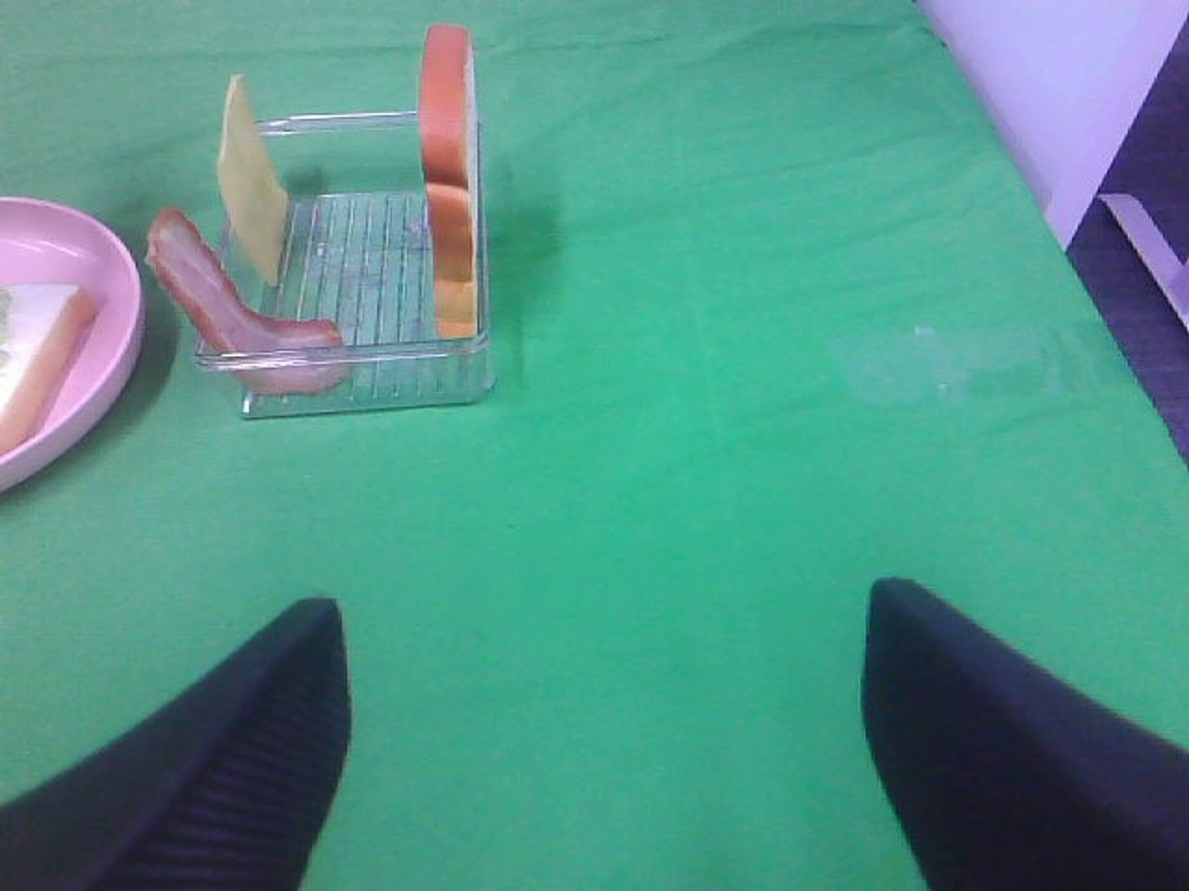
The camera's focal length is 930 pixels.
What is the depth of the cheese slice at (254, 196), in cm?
48.1
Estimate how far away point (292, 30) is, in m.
0.689
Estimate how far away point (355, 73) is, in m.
0.653
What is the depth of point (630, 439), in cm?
44.9
